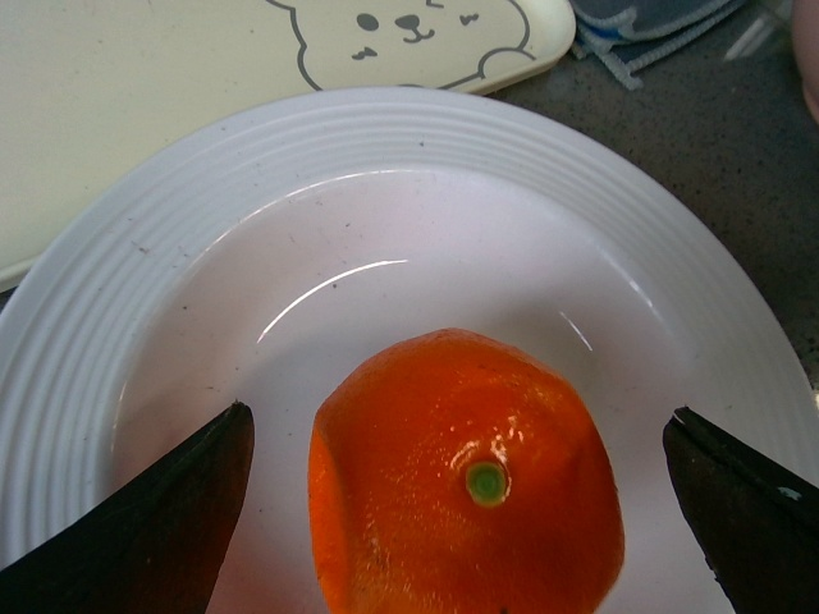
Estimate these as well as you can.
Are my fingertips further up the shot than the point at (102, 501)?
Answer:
yes
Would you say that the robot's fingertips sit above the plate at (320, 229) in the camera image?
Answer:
no
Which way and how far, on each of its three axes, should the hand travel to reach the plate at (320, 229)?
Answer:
left 3.5 cm, up 1.5 cm and forward 6.7 cm
